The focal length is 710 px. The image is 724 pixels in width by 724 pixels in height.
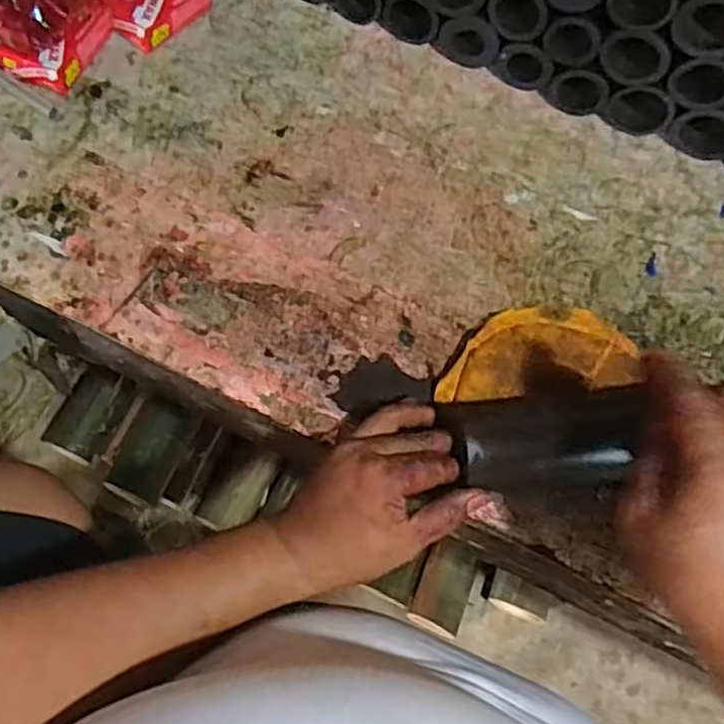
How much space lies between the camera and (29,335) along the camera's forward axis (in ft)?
2.23

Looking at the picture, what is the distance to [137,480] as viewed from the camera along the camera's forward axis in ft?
2.88

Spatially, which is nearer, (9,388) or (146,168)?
(146,168)

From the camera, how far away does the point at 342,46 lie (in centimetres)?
67.1

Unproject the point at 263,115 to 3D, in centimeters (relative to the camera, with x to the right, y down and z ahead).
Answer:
(-8.9, -22.1, 61.9)

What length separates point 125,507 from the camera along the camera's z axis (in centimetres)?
97.9

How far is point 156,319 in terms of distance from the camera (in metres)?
0.53

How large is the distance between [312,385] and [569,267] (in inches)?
9.40

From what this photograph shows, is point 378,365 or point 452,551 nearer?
point 378,365

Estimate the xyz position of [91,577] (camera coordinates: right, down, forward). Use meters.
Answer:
(-0.156, 0.123, 0.397)

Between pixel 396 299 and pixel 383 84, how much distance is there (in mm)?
228

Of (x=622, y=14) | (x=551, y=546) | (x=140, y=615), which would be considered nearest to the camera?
(x=140, y=615)

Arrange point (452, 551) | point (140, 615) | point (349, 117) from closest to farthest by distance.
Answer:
point (140, 615) → point (349, 117) → point (452, 551)

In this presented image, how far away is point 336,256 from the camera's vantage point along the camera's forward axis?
1.884 feet

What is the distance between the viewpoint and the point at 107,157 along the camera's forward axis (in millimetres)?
573

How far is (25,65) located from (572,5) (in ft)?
1.52

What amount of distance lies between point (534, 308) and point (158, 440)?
528mm

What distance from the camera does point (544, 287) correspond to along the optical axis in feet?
1.95

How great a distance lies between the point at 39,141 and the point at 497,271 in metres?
0.40

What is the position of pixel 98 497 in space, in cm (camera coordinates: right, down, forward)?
(-37.4, 19.1, 97.7)

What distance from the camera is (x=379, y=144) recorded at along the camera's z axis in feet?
2.06

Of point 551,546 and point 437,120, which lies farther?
point 437,120

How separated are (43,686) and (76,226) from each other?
34.1cm
